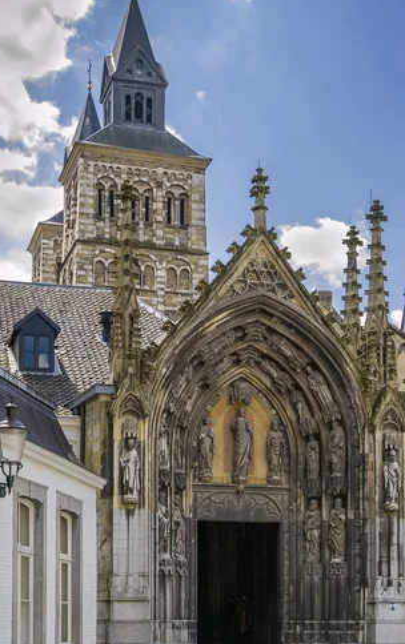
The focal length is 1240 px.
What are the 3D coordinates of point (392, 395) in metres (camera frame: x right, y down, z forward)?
(4.40, 1.71, 28.70)

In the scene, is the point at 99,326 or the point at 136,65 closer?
the point at 99,326

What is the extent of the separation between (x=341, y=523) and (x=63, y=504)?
8.24 metres

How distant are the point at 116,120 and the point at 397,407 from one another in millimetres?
46666

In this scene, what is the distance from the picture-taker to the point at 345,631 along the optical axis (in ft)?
92.2

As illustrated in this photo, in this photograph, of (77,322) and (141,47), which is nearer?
(77,322)

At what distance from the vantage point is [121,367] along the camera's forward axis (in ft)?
89.2

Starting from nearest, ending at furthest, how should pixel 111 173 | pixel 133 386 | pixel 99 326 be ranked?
pixel 133 386, pixel 99 326, pixel 111 173

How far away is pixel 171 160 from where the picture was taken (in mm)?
70884

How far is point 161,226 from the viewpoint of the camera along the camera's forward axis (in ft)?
229

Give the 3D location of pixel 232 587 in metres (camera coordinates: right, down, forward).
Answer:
(0.83, 7.37, 34.37)

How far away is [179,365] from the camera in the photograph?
91.5 ft

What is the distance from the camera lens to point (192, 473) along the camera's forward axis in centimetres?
2861

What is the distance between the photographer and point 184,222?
231ft

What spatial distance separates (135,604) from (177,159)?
47123mm

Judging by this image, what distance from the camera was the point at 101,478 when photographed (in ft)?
84.0

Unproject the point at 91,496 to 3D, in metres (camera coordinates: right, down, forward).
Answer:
(-2.26, 3.56, 25.18)

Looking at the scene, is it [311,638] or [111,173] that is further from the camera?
[111,173]

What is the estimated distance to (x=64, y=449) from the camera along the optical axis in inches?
984

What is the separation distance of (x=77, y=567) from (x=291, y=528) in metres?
6.91

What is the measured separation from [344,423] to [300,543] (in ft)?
9.82

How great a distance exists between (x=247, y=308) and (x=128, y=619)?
749 cm

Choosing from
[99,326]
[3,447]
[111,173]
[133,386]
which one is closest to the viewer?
[3,447]
